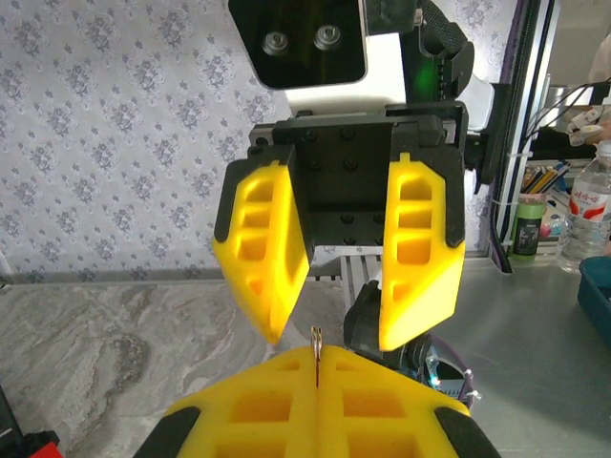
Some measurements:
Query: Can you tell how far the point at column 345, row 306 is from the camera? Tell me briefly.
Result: It's 614 mm away.
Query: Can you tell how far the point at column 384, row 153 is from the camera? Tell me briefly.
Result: It's 156 mm away.
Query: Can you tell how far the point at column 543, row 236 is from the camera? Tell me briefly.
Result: It's 764 mm away.
